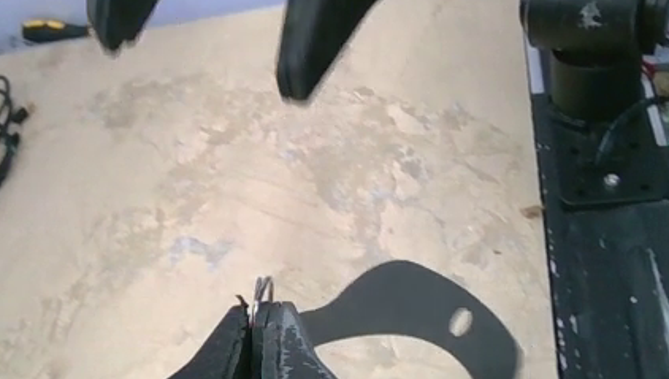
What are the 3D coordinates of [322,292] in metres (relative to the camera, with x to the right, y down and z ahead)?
(-0.009, 0.074, 0.487)

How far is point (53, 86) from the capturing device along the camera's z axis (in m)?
0.781

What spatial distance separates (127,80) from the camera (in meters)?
0.752

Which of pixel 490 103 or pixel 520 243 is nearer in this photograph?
pixel 520 243

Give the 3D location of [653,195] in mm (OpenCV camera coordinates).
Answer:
(214, 5, 466)

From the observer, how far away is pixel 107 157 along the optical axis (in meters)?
0.661

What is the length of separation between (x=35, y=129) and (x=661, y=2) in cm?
61.0

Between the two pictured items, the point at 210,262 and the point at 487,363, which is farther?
the point at 210,262

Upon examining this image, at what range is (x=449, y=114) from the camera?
0.583 metres

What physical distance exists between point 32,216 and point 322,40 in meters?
0.578

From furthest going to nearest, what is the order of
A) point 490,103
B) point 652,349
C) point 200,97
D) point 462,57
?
point 200,97, point 462,57, point 490,103, point 652,349

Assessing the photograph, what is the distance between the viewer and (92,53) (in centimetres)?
81.3

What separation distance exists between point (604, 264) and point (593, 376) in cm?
8.1

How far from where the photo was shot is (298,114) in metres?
0.632

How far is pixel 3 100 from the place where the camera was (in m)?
0.773

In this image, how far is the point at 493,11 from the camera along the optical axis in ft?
2.192

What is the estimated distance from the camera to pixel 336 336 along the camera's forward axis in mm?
456

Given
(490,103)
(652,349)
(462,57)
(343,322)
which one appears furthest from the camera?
(462,57)

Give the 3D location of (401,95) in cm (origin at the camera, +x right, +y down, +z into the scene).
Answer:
(5.9, -8.3, 61.6)

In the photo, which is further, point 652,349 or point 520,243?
point 520,243

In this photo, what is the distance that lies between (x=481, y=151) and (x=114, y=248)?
1.030ft

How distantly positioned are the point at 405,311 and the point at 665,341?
0.510 ft

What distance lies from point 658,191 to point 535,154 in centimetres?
9.4
